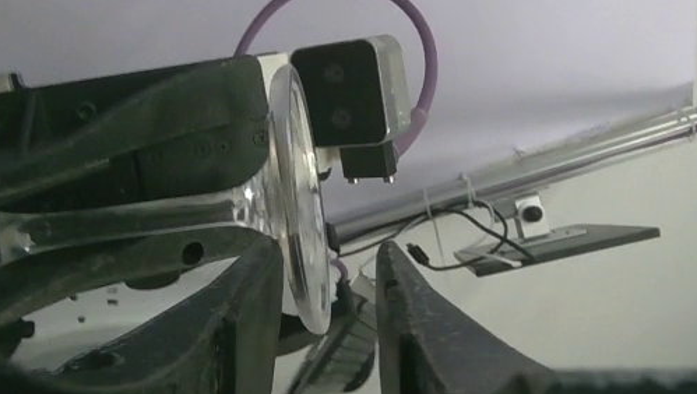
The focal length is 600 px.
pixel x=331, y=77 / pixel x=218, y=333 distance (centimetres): 16.8
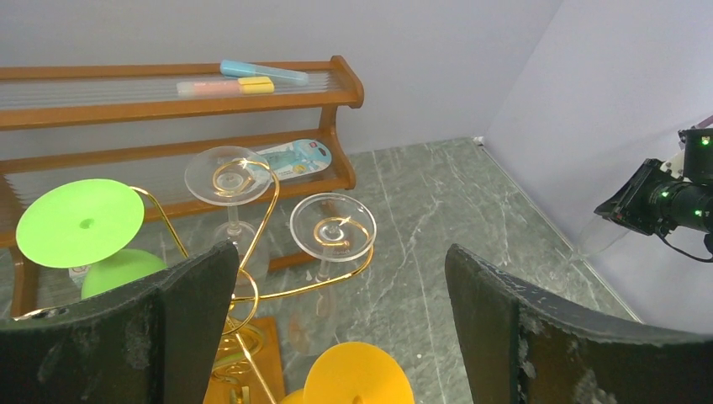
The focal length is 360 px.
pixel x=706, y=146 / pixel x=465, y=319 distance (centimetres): 49.0
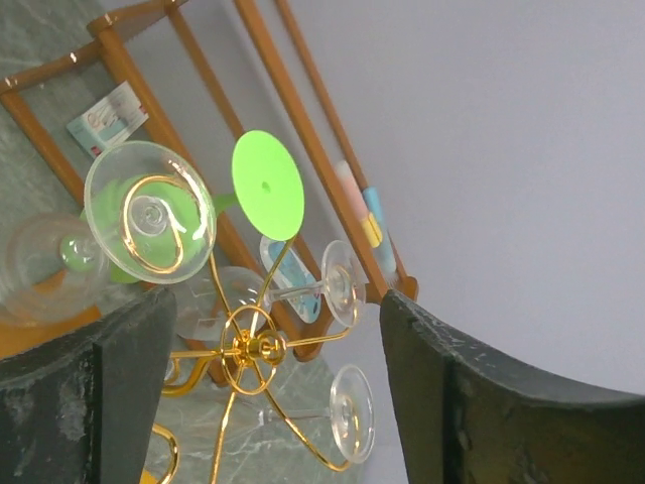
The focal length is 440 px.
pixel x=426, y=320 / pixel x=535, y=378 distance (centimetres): 3.7
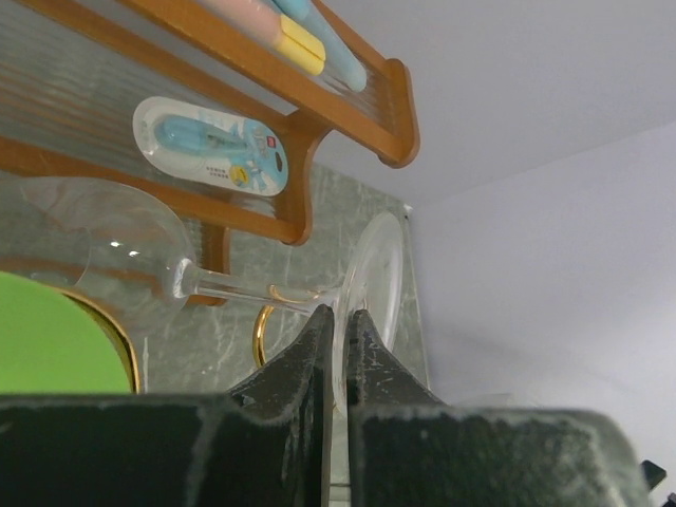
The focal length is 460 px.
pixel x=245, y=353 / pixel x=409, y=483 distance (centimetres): 58.2
